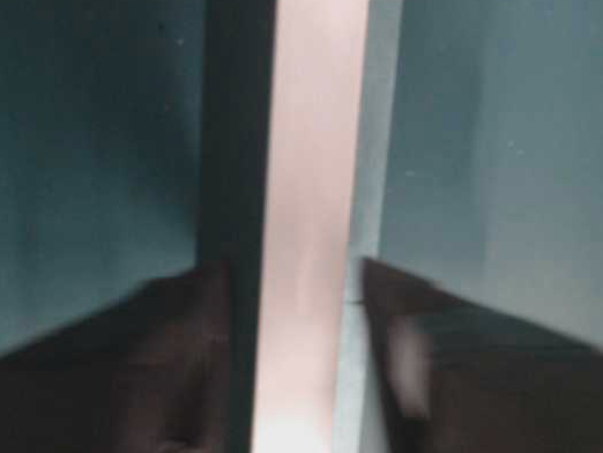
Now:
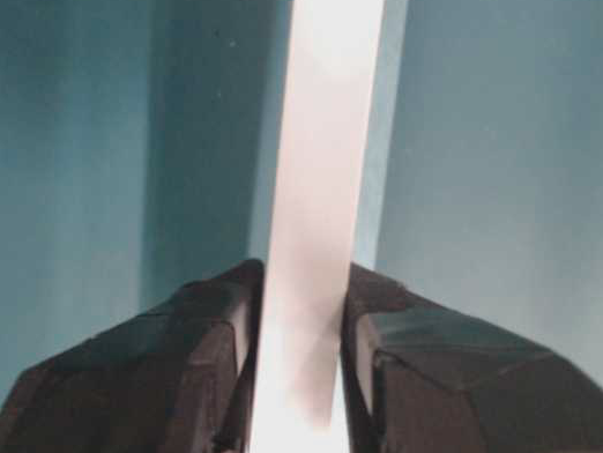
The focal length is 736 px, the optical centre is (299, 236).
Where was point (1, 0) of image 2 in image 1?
out of view
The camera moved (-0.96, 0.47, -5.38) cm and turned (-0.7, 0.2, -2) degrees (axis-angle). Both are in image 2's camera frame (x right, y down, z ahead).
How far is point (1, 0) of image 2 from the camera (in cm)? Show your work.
Match in image 1: out of view, so can't triangulate
Estimated depth ≈ 19.9 cm
